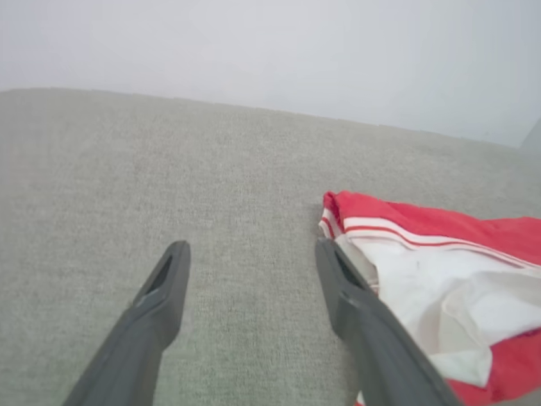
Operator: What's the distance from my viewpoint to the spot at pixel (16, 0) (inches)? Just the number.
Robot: 18.0
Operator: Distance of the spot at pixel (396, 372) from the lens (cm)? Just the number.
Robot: 6.2
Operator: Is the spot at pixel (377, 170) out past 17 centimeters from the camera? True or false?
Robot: true
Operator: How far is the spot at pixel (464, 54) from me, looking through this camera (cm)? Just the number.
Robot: 61.1
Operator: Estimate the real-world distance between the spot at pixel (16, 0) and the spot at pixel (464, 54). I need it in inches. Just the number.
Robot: 30.8
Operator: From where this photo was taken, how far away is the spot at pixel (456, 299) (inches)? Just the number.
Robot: 6.3
